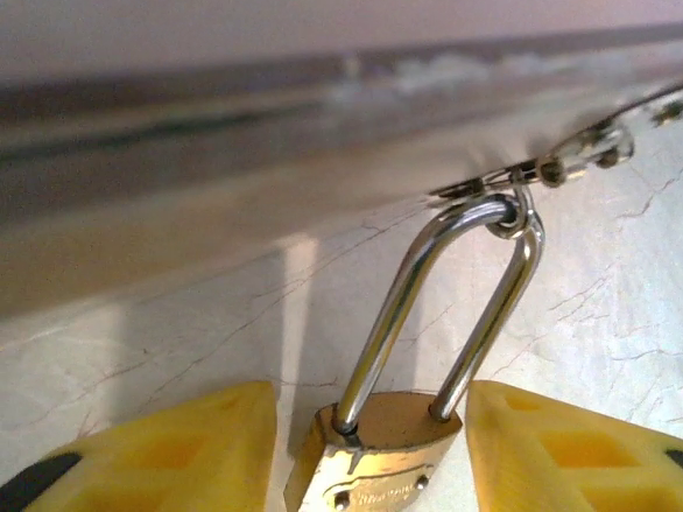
From the camera's view, is it untrue that the shackle @ (491,211) is not to the right of the padlock @ (374,448)? Yes.
If the image were wrongly displayed as its mirror image, which way would one look from the padlock @ (374,448) to find the shackle @ (491,211), right or left? Left.
Ranked by vertical place in the image, with rank 1 nearest the top edge, which of the padlock @ (374,448) or the shackle @ (491,211) has the higher-numbered rank? The padlock.
